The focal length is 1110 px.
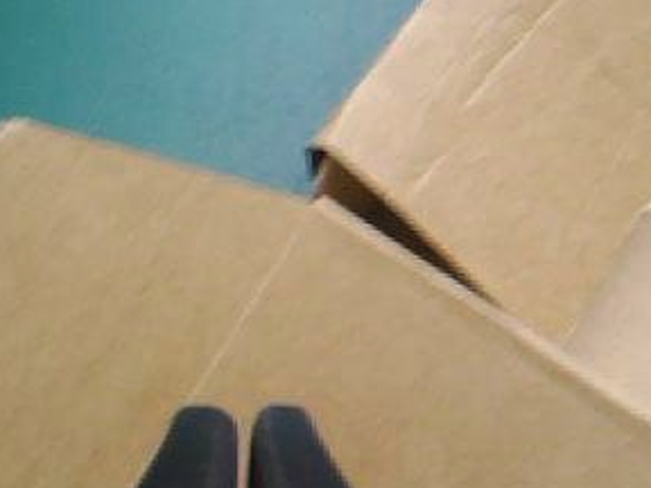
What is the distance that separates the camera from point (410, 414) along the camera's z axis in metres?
0.288

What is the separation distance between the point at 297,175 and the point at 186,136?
0.044 meters

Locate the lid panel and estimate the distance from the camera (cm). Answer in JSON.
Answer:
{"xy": [459, 452], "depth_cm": 28.4}

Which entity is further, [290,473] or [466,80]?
[466,80]

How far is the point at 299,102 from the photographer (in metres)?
0.413

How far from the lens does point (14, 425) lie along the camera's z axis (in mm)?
319

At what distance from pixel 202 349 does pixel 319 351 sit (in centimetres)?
3.3

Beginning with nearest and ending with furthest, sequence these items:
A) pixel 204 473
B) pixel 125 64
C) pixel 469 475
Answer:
1. pixel 204 473
2. pixel 469 475
3. pixel 125 64

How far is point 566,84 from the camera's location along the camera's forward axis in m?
0.335

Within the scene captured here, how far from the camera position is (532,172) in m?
0.331

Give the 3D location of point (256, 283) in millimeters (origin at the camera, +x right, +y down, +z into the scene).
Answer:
(-19, 11, 305)

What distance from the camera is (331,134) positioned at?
0.980ft

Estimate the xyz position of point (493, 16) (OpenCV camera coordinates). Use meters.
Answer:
(0.047, -0.064, 0.319)

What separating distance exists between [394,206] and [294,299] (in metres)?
0.038

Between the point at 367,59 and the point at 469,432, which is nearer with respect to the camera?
the point at 469,432

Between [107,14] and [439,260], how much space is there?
182mm

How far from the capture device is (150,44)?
16.56 inches

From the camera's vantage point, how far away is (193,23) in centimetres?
42.3
